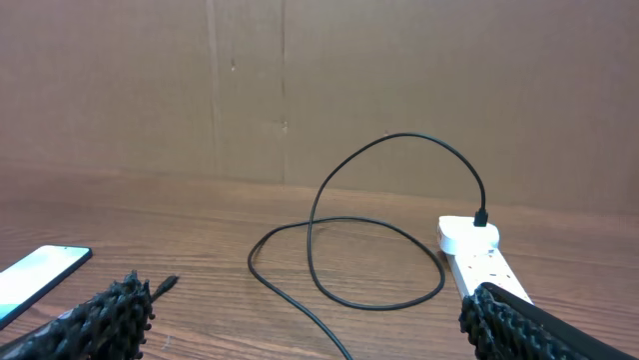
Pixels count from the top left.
can u tell if the phone is left or right of gripper -> left
Tell me whether the jaws would still fall short of the phone once pushed 11 centimeters along their axis. (yes/no) -> Yes
